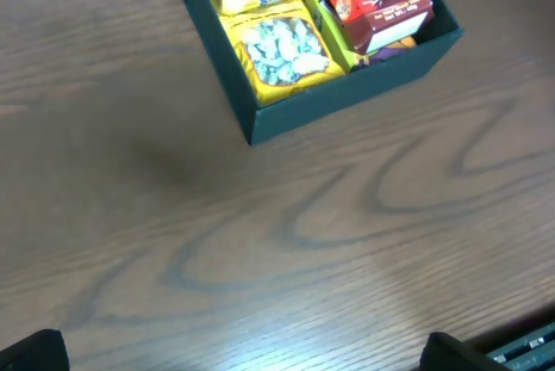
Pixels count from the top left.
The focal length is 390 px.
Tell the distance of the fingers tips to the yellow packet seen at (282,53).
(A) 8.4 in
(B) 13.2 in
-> (B) 13.2 in
